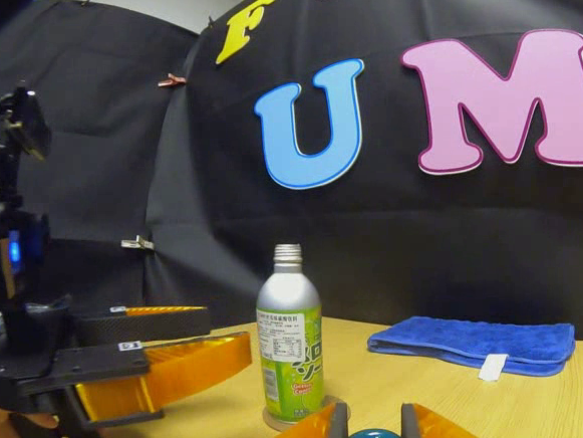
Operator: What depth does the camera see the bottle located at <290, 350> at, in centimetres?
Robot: 25.7 centimetres.
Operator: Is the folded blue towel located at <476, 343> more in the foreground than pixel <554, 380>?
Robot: No.
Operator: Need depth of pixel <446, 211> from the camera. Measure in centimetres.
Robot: 54.1 centimetres.
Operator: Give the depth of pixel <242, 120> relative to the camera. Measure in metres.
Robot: 0.969 metres.
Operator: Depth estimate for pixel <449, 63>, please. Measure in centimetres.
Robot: 50.1 centimetres.
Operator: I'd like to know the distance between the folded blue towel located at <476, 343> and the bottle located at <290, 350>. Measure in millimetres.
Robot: 346 millimetres.
